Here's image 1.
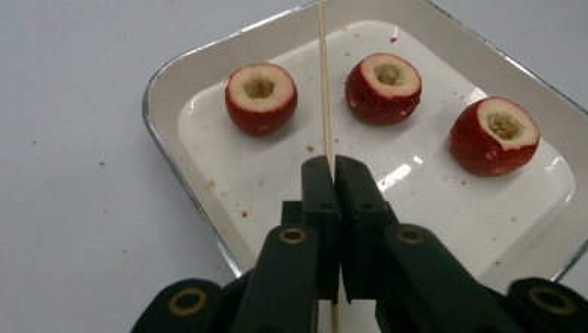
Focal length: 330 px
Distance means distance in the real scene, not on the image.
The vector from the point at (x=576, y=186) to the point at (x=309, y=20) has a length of 5.5 inches.
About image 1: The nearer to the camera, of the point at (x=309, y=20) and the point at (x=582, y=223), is the point at (x=582, y=223).
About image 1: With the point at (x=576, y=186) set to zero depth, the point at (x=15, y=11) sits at 1.8 inches.
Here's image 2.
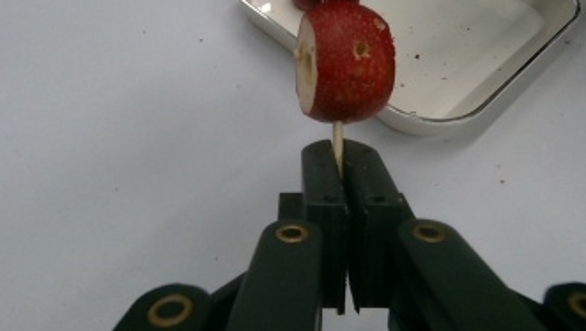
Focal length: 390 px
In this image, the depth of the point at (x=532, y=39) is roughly 8.2 inches.
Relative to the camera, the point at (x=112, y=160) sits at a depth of 6.4 inches.
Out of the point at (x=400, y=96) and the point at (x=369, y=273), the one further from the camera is the point at (x=400, y=96).
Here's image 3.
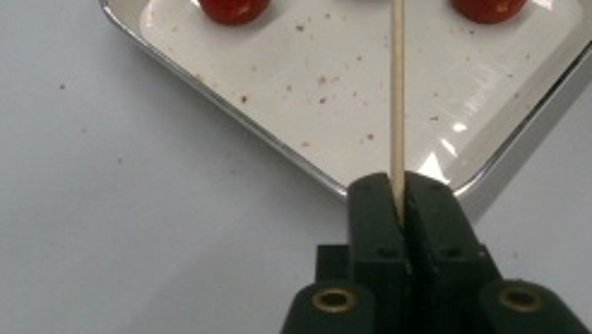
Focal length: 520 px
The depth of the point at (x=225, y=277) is 5.8 inches.
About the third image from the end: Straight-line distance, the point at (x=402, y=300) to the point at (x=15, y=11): 9.3 inches.
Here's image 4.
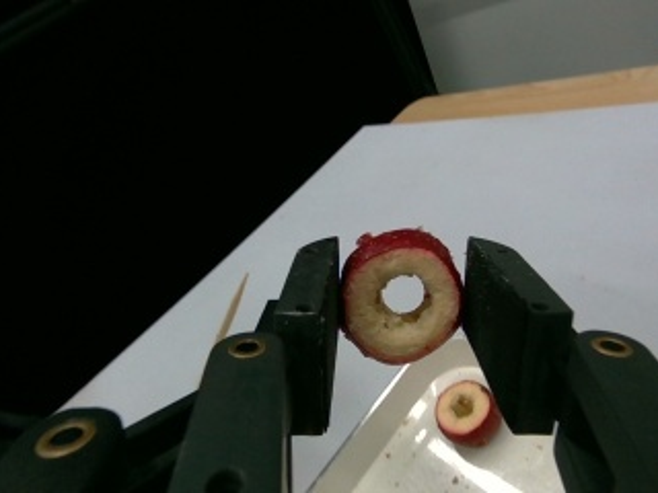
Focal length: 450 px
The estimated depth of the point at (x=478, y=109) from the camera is 19.6 inches.
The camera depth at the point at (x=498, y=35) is 57.9 inches.
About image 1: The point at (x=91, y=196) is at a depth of 5.0 inches.
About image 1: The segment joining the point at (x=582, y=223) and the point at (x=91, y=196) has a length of 7.2 inches.
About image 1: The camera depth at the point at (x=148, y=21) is 7.1 inches.
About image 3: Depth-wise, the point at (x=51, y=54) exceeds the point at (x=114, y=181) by 1.2 inches.
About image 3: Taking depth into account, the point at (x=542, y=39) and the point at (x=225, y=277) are 5.7 inches apart.
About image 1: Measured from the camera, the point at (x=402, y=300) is 2.5 inches away.
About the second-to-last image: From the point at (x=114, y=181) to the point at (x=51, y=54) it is 2.5 inches.
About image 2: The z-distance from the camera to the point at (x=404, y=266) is 2.6 inches.
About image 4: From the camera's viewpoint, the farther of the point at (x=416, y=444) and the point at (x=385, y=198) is the point at (x=385, y=198).
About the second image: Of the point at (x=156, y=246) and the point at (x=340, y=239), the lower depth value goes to the point at (x=340, y=239).
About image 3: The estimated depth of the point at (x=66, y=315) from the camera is 5.6 inches.
